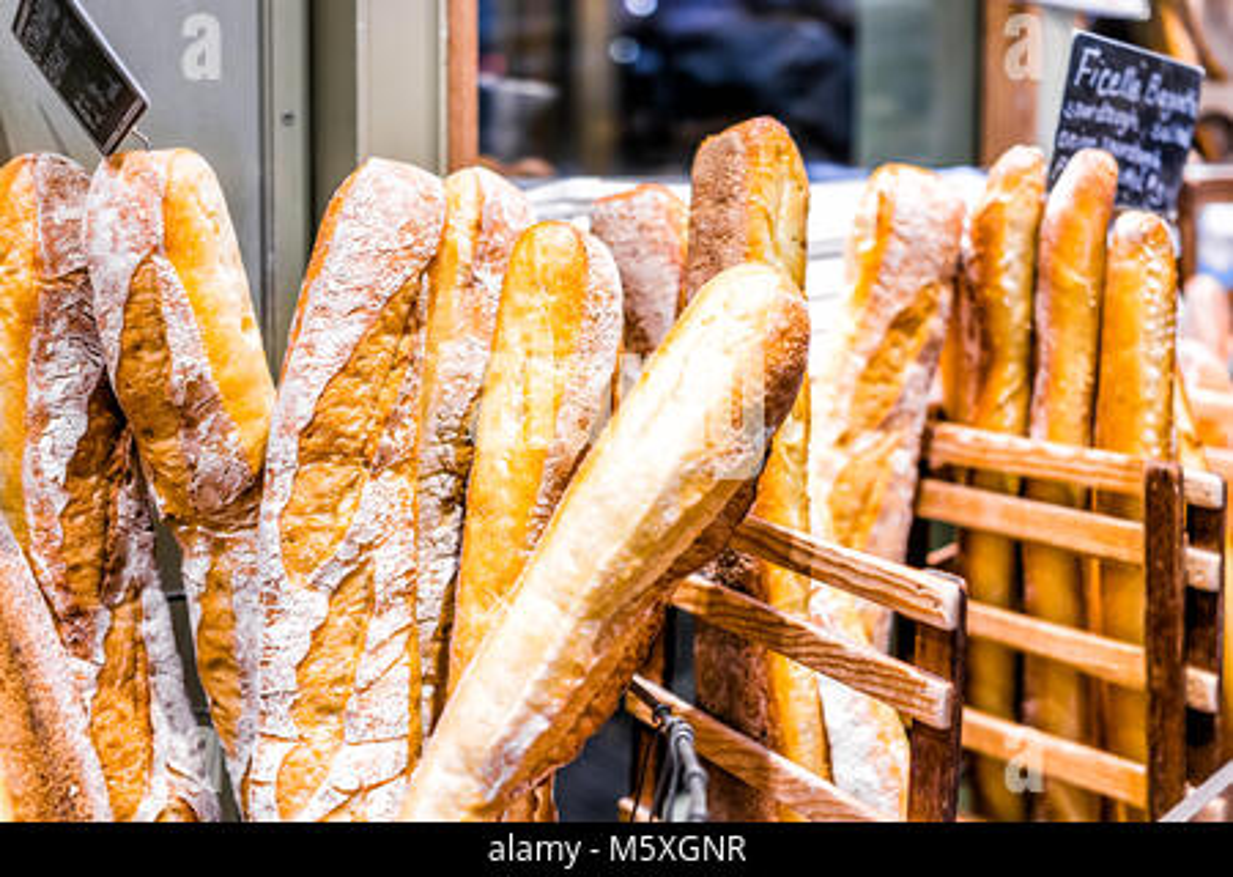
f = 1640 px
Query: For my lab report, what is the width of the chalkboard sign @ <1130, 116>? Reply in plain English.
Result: roughly 12.8 centimetres
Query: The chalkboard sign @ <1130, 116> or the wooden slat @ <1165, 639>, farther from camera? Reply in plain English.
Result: It would be the chalkboard sign.
